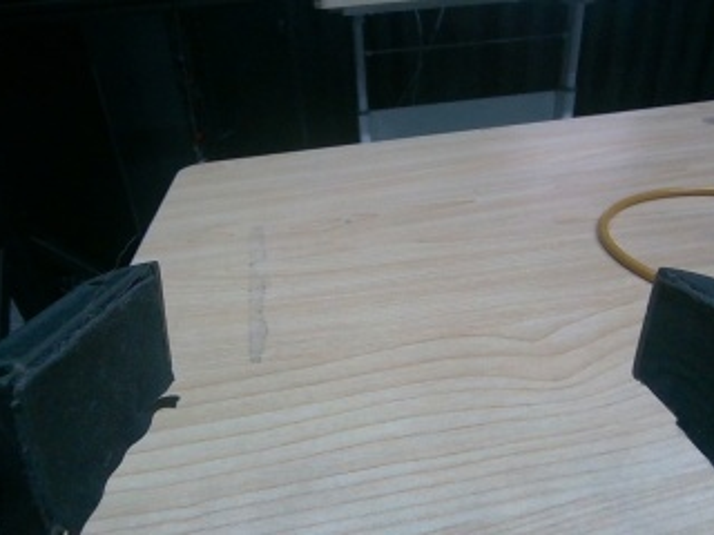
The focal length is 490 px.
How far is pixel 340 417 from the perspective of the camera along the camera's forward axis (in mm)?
179

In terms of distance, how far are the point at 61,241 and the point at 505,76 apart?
161.9 centimetres

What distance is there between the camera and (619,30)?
2035 millimetres

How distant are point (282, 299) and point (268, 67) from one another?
150.9 cm

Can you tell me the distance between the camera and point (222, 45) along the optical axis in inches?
66.75

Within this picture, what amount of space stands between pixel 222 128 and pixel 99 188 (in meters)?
0.765

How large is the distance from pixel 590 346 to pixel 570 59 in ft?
5.698

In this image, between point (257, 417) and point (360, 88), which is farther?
point (360, 88)

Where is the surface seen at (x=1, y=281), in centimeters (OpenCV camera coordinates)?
(-82.2, 3.4, 111.0)

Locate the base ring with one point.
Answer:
[666,219]

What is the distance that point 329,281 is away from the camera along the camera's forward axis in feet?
0.875

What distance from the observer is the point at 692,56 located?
7.061 ft

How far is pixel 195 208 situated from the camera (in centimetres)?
38.9

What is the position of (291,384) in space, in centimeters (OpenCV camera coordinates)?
(-2.7, 4.8, 19.7)

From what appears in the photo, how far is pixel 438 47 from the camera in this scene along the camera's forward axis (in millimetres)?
1723

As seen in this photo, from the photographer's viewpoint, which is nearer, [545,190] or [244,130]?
[545,190]

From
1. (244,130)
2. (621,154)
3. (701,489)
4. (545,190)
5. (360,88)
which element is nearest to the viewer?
(701,489)

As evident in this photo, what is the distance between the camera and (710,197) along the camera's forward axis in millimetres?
326
